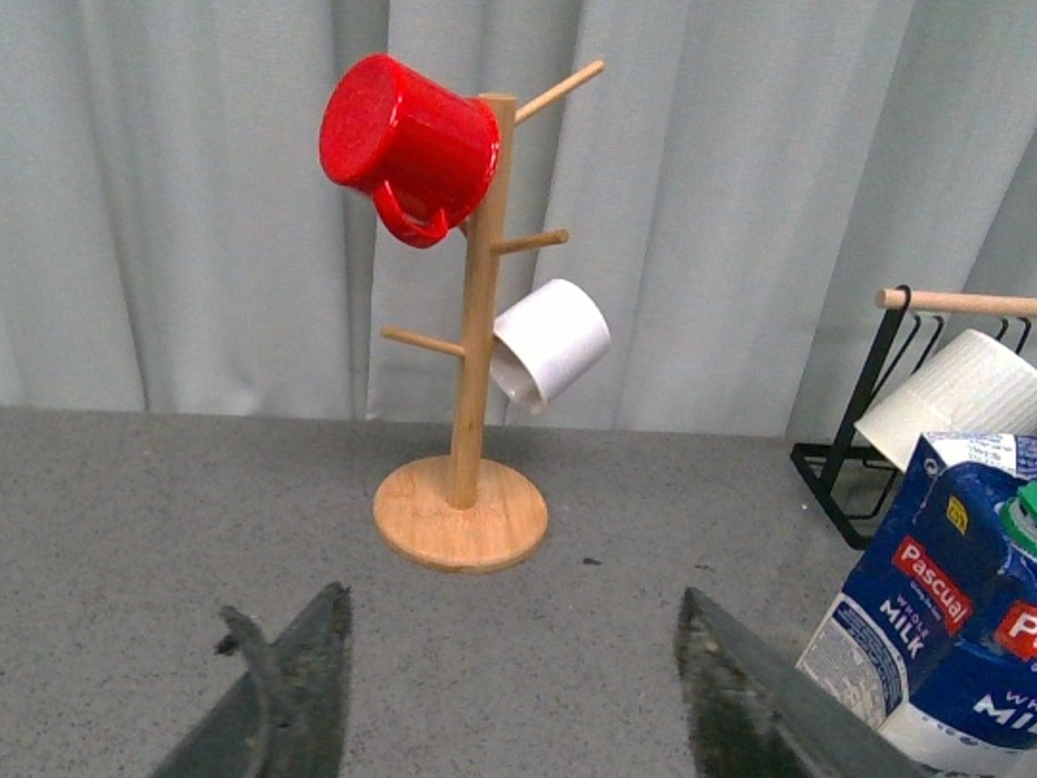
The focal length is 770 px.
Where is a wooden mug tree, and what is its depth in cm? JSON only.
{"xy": [458, 511], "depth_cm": 56.3}
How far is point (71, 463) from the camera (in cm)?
60.3
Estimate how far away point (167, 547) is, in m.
0.53
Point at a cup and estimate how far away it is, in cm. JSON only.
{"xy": [551, 335], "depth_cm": 49.5}
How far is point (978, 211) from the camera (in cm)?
59.5
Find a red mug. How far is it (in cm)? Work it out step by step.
Pixel: (406, 142)
Edge pixels: (326, 115), (484, 191)
Span in the image = √((484 - 326)² + (191 - 115)²) = 175 px
Real span ≈ 9.1 cm
Depth = focal length × real span / span in the image = 770 × 9.1 / 175 = 40.0 cm
